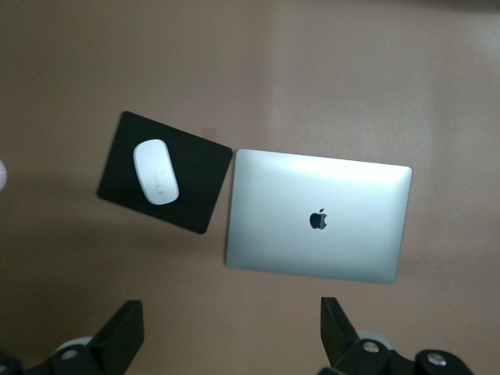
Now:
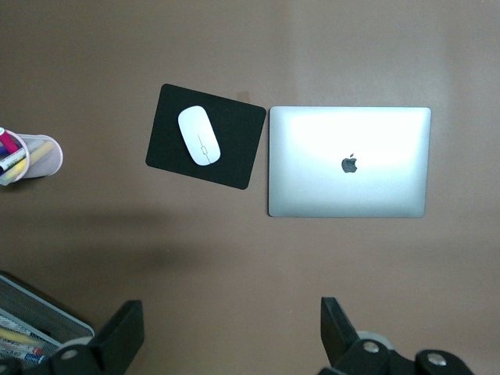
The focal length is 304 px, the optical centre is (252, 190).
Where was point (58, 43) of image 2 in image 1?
[10, 53]
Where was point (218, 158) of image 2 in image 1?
[175, 198]
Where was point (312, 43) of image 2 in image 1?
[289, 84]
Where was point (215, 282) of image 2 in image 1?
[161, 331]
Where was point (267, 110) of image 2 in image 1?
[234, 151]
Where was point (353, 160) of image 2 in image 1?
[323, 216]
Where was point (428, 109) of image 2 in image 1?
[409, 169]
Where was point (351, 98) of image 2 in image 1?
[327, 147]
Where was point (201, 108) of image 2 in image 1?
[162, 142]
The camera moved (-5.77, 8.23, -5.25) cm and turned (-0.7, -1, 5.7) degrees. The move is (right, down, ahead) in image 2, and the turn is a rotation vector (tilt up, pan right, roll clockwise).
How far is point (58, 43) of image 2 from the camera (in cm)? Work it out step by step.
In image 1: (10, 53)
Lens distortion: small
With the camera's turn undone = (10, 53) rotated by (0.7, 1, -5.7) degrees = (5, 75)
Disparity in x = 5 - 58 = -53 px
Pixels from centre = 5 - 252 = -247 px
Depth = (focal length · move right - pixels from centre · move ahead) / disparity = (304 · (-5.77) - (-247) · (-5.25)) / (-53) = (-1754.08 - 1296.75) / (-53) = -3050.83 / (-53) = 57.6 cm
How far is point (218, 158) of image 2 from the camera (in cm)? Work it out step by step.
In image 1: (175, 198)
Lens distortion: small
With the camera's turn undone = (175, 198) rotated by (0.7, 1, -5.7) degrees = (182, 202)
Disparity in y = 202 - 158 = 44 px
Pixels from centre = 202 - 190 = 12 px
Depth = (focal length · move down - pixels from centre · move ahead) / disparity = (304 · 8.23 - 12 · (-5.25)) / 44 = (2501.92 - (-63)) / 44 = 2564.92 / 44 = 58.3 cm
